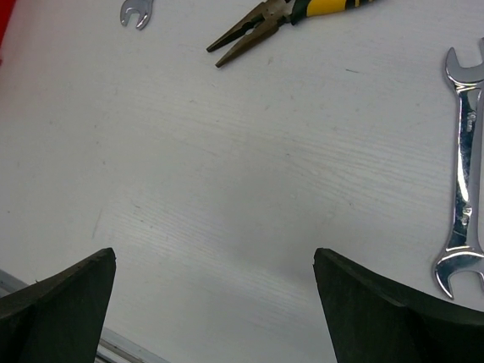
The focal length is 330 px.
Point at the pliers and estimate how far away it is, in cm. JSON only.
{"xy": [270, 14], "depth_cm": 25.3}
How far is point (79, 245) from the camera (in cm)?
31.5
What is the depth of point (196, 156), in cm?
28.0
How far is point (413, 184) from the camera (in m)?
0.23
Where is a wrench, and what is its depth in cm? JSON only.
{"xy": [462, 255], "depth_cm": 21.9}
